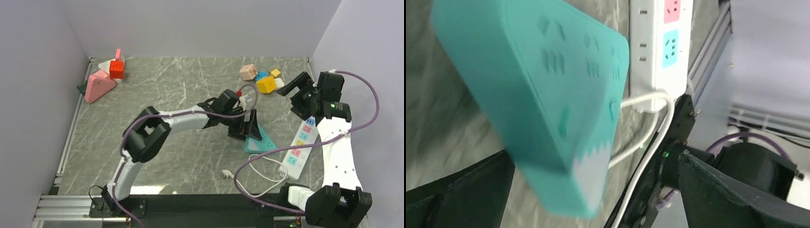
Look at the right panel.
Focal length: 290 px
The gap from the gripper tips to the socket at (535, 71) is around 6.0cm.
